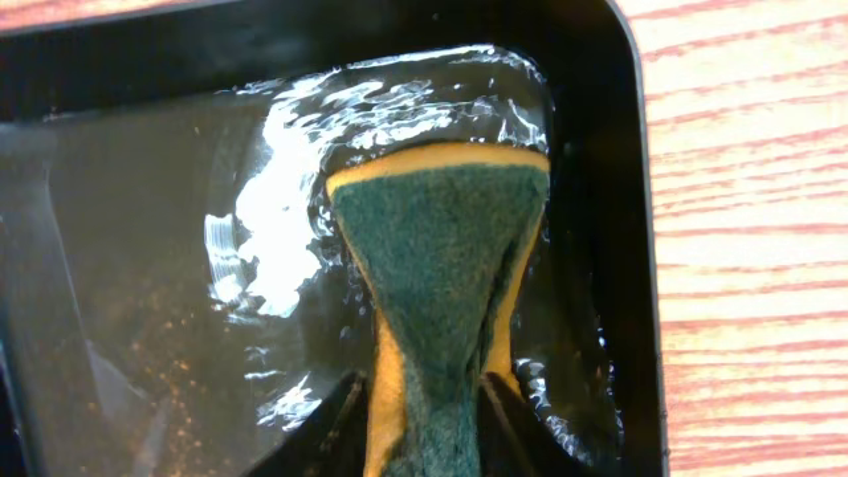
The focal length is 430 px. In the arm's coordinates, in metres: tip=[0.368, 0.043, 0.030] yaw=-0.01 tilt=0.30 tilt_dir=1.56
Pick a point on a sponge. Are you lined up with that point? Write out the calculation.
Sponge: at (437, 206)
Going straight down, the gripper lands at: (419, 392)
Error right in the picture ≈ 0.004 m
Error up in the picture ≈ 0.041 m
Picture right, in the arm's axes = (cos(yaw), sin(yaw)) = (cos(-0.01), sin(-0.01)) = (1.000, -0.010)
Picture up, in the arm's axes = (-sin(yaw), cos(yaw)) = (0.010, 1.000)
Move = error right × picture right + error up × picture up = 0.004 × (1.000, -0.010) + 0.041 × (0.010, 1.000) = (0.004, 0.041) m
Goal = tip + move = (0.368, 0.043) + (0.004, 0.041) = (0.372, 0.084) m
Distance to move = √(0.004² + 0.041²) = 0.041 m
Lined up (within 0.02 m)? 0.041 ≥ 0.02, so no
